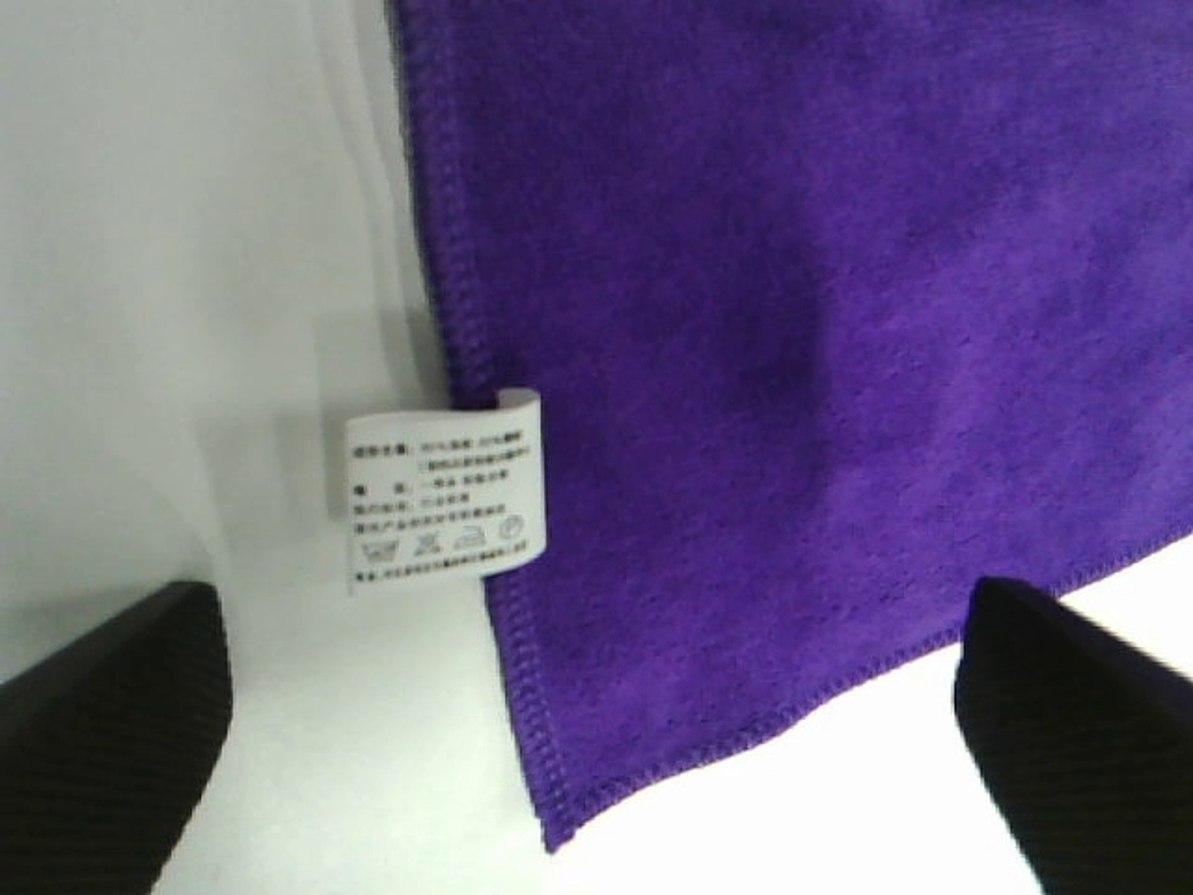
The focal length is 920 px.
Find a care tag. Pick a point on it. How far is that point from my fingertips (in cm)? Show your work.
Where the fingertips would meet: at (592, 648), depth: about 12.1 cm
Care tag: at (444, 493), depth: about 11.9 cm
Forward = object depth - fingertip depth = 11.9 - 12.1 = -0.2 cm
Right of the fingertips: about -1.9 cm
Down from the fingertips: about -2.1 cm
Distance = sqrt(forward^2 + right^2 + down^2) = sqrt((-0.2)^2 + (-1.9)^2 + (-2.1)^2) = 2.8 cm
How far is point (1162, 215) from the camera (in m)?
0.18
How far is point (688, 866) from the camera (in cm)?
17.3
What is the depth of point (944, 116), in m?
0.15
